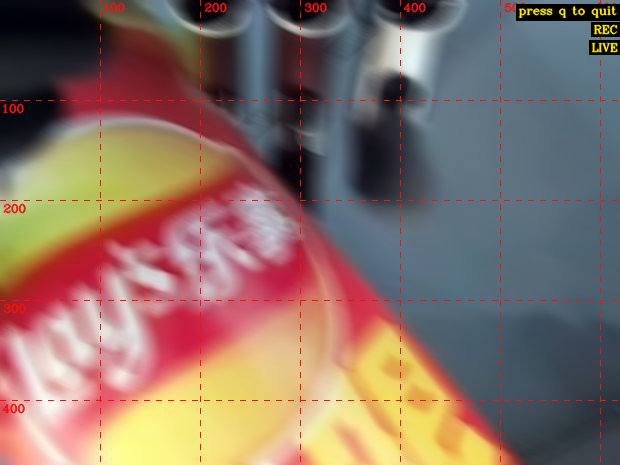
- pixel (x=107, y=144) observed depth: 76 mm.
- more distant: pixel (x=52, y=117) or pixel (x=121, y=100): Pixel (x=121, y=100).
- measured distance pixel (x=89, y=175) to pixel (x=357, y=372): 49 mm.
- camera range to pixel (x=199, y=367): 68 mm.
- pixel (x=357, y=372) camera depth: 76 mm.
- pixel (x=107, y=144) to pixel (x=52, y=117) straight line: 20 mm.
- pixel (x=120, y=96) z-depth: 81 mm.
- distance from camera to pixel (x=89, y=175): 74 mm.
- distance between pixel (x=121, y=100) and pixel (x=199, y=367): 45 mm.
